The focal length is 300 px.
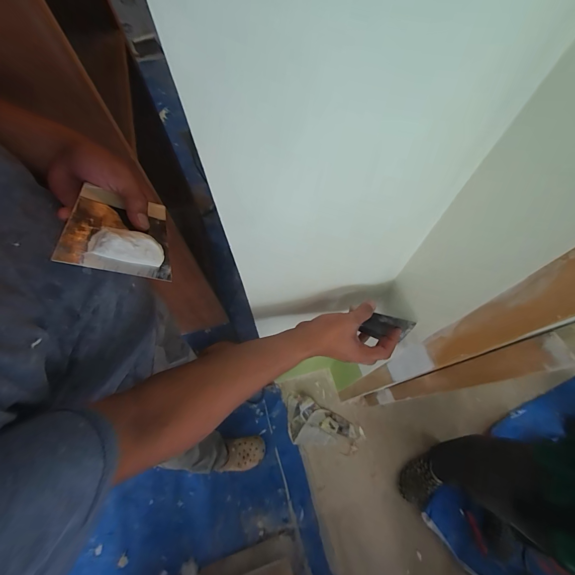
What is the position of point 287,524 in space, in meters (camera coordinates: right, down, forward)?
(-0.001, 0.853, 1.084)

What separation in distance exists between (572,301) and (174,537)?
1.367 metres

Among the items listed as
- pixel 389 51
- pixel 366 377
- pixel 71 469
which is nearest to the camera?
pixel 71 469

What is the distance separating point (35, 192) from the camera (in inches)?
11.95

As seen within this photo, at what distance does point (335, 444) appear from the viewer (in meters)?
1.194

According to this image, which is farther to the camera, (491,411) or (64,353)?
(491,411)

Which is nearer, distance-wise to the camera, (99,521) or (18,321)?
(18,321)

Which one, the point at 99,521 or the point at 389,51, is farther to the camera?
the point at 99,521

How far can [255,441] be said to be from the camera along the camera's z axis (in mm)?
1170

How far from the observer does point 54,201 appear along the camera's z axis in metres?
0.322

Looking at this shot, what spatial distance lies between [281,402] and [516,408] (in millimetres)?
977

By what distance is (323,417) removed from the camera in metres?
1.232

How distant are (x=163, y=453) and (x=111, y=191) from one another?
278 mm

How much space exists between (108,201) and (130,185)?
2.9 cm

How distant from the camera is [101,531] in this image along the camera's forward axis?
3.572 ft

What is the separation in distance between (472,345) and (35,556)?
419mm

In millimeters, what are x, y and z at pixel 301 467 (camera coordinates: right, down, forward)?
(55, 689, 1157)

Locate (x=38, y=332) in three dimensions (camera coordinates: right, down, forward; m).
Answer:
(-0.203, 0.037, 0.247)

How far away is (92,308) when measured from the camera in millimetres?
320

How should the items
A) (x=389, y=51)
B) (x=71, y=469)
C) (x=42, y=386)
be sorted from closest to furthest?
1. (x=71, y=469)
2. (x=42, y=386)
3. (x=389, y=51)

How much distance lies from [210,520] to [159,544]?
0.627 feet

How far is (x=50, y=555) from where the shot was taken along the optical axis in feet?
0.703

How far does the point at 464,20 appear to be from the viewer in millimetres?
269
